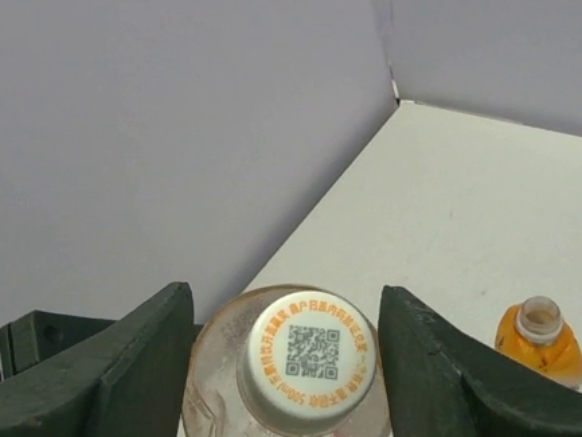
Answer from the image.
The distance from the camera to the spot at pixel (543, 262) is 27 inches.
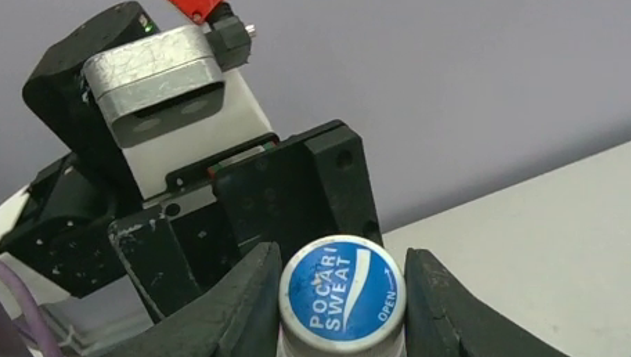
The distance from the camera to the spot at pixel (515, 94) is 29 inches.
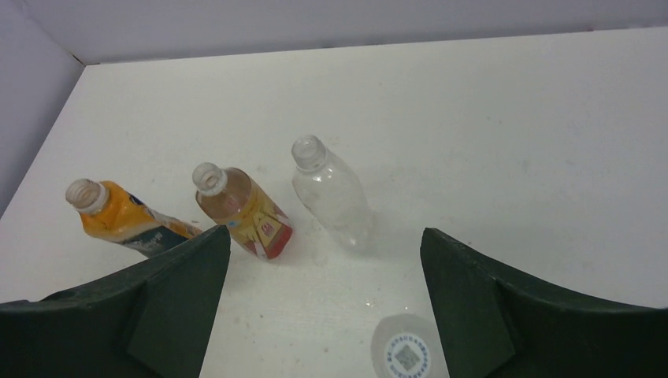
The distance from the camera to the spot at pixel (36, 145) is 26 inches.
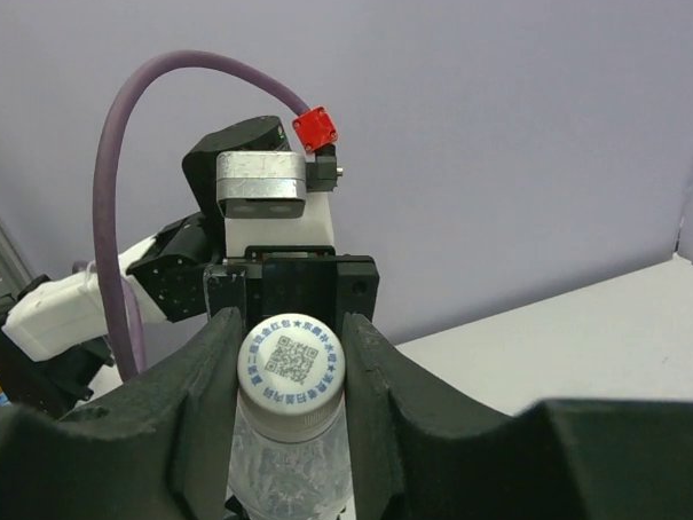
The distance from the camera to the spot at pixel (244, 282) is 10 inches.
